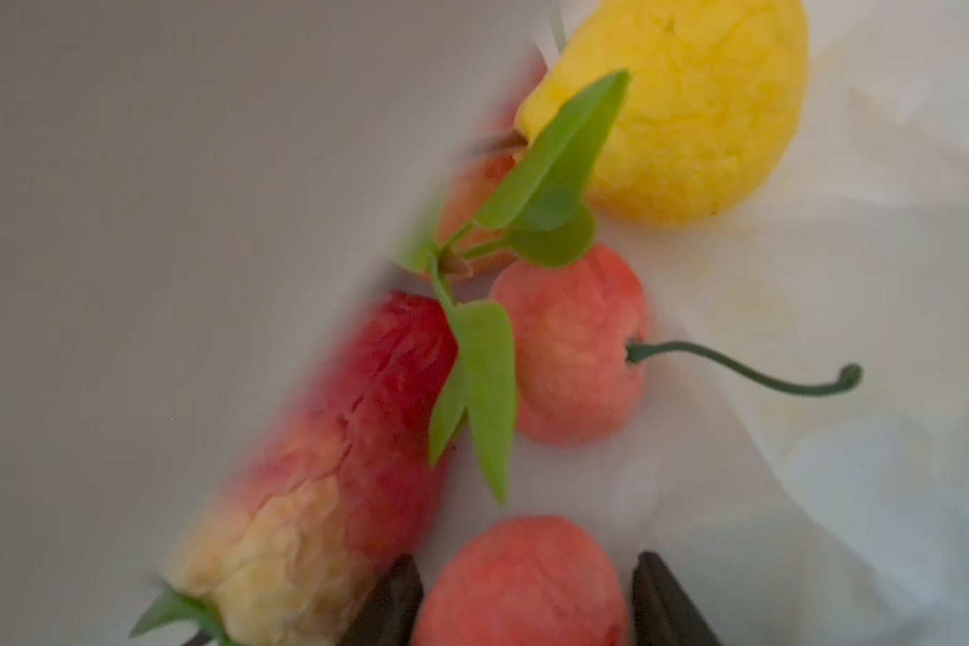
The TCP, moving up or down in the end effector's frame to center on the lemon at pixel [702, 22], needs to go 9 centimeters up.
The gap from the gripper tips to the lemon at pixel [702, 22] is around 11 centimeters.
